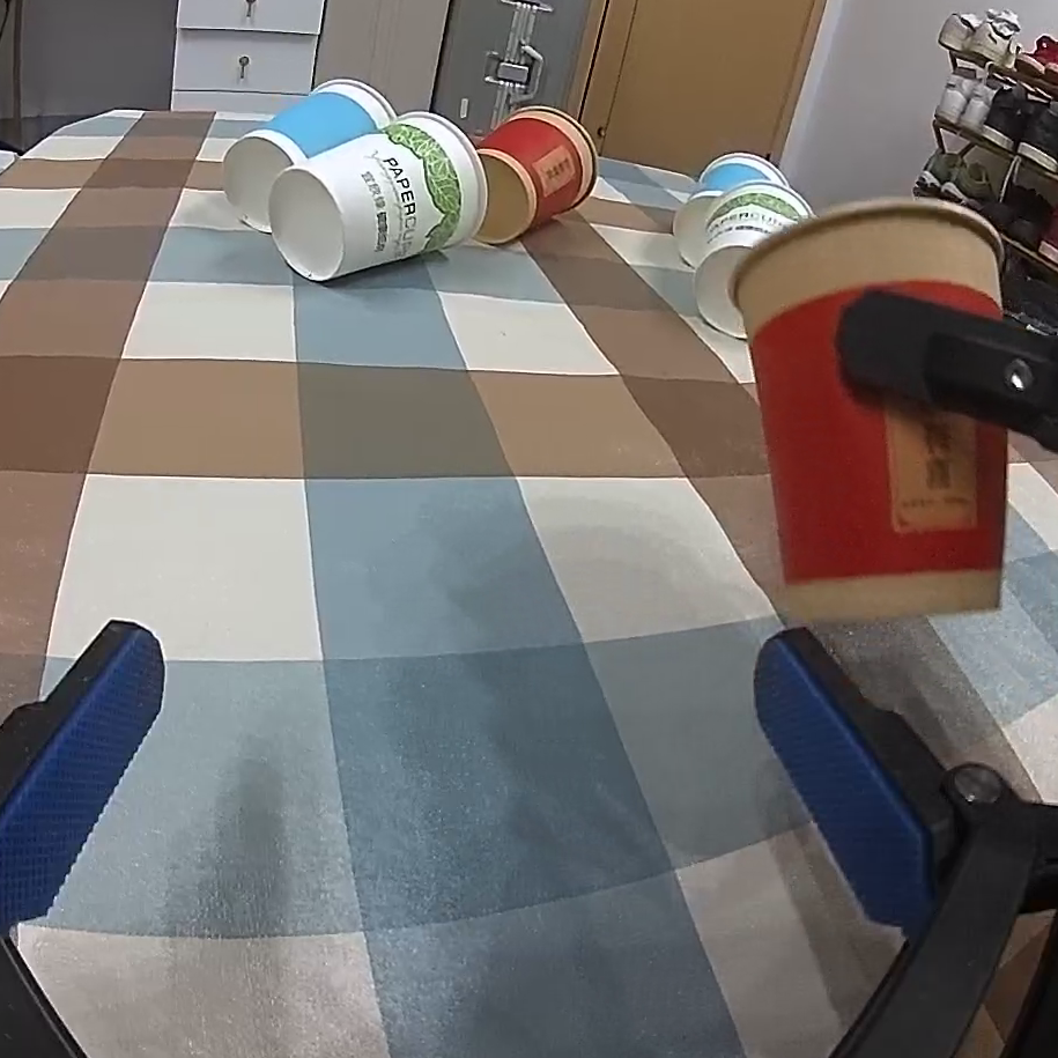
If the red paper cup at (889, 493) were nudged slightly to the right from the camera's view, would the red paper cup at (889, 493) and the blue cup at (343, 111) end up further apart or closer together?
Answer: further apart
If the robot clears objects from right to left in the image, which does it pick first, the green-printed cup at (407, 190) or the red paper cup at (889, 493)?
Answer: the red paper cup
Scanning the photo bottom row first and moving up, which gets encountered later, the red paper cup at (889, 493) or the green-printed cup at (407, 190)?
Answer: the green-printed cup
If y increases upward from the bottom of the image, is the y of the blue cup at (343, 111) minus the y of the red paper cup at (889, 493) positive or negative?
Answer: positive
